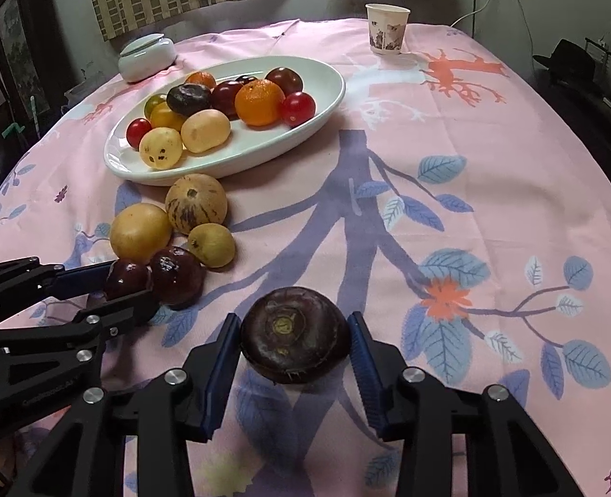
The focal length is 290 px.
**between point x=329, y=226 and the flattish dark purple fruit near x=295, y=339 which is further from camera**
Farther: point x=329, y=226

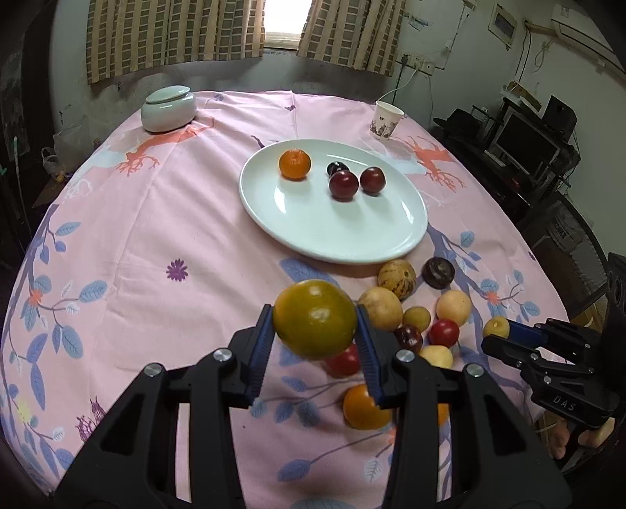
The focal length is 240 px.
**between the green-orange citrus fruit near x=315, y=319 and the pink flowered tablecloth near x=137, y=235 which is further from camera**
Farther: the pink flowered tablecloth

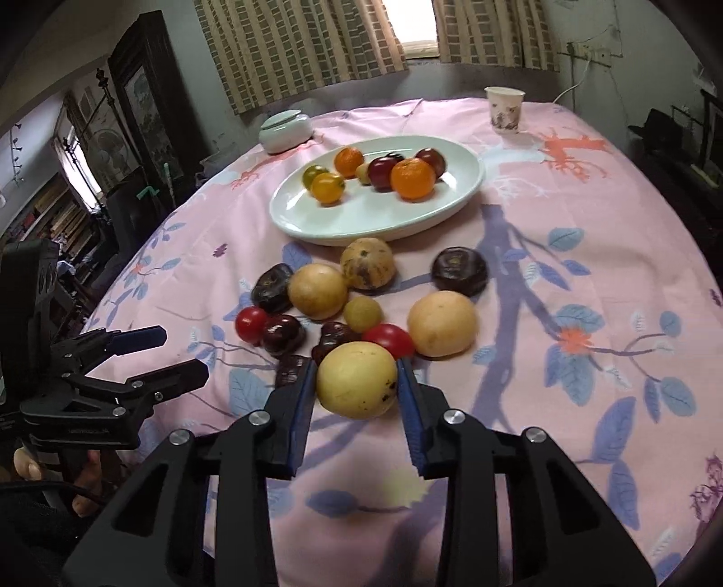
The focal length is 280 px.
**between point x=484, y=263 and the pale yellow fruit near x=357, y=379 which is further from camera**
Farther: point x=484, y=263

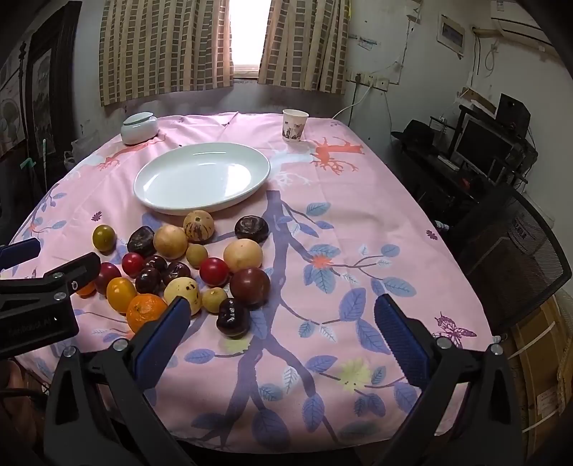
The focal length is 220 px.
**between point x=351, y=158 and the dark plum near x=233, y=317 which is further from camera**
Farther: point x=351, y=158

